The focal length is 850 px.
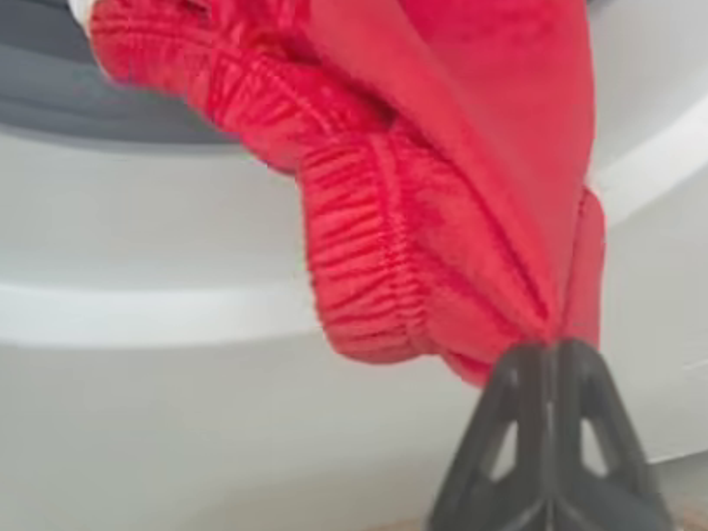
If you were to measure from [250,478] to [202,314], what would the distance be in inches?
4.57

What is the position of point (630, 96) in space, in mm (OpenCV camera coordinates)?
(105, -66, 320)

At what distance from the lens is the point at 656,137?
0.331 meters

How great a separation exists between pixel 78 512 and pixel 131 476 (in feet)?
0.125

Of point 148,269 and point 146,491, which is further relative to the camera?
point 146,491

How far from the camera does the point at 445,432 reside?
439mm

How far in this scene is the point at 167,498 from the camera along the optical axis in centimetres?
44.6

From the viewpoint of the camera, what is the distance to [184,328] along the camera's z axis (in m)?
0.363

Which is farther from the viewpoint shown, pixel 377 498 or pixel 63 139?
pixel 377 498

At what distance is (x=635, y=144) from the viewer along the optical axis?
334 millimetres

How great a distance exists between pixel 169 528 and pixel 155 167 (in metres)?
0.223

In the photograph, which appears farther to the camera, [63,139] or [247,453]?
[247,453]

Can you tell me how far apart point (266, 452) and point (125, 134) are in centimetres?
17.9

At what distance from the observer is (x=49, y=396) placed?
37.5 centimetres

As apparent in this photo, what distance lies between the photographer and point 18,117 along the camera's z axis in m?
0.303

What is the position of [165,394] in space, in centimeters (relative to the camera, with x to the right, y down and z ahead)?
(-7.6, 5.5, 38.3)

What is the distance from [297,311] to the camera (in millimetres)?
366

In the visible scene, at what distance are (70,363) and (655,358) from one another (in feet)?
0.862

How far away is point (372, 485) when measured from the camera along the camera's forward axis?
46.6cm

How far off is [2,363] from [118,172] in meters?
0.089

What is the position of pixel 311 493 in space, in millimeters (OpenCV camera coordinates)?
(-22, 121, 463)
